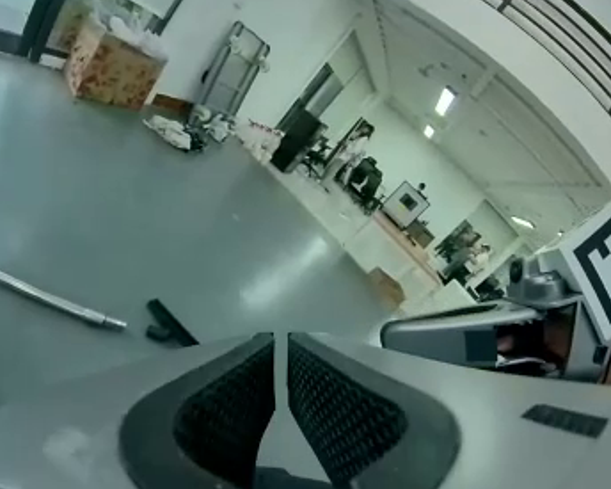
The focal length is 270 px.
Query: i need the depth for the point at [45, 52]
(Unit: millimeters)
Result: I'd say 1087 millimeters.
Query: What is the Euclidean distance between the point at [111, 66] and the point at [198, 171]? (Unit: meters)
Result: That's roughly 0.986 meters.
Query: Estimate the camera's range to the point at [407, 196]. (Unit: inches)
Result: The depth is 122.9 inches.
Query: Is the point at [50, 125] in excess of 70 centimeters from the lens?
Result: Yes.
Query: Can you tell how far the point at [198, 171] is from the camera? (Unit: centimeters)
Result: The depth is 181.6 centimeters.
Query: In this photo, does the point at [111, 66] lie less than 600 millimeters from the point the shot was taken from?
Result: No.
